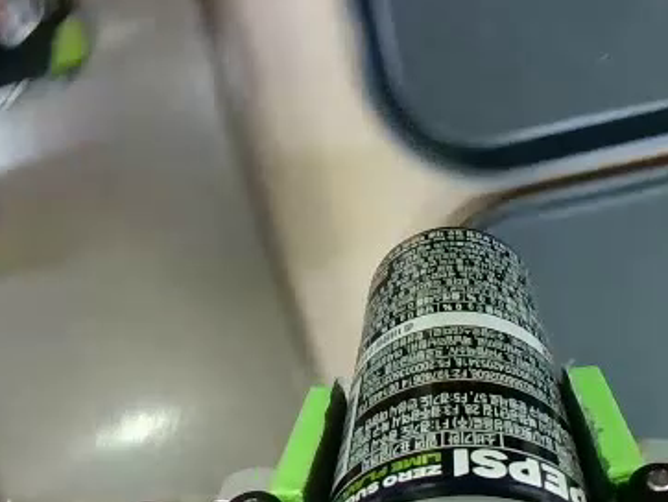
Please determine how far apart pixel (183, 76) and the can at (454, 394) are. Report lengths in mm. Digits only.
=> 218
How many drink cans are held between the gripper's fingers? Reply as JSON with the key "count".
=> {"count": 1}
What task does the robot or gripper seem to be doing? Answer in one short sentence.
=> It seems to be holding a drink can and moving it over a table.
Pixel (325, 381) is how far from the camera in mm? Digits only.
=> 349
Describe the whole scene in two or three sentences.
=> A gripper with bright green fingers holds a mostly black Pepsi can covered in small printed text. Behind it is a light tan surface with two dark grey-blue, tray-like objects on the right. A blurry greyish area fills the left side, with something black and green in the top left corner.
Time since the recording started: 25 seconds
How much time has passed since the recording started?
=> 25 seconds
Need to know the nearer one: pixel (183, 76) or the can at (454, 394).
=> can at (454, 394)
